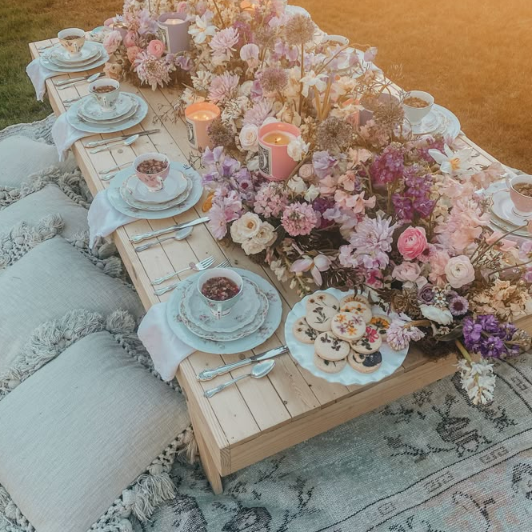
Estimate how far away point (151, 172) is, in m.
1.80
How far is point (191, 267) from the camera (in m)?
1.62
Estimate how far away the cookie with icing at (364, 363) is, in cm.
130.3
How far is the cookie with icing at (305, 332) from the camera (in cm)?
137.2
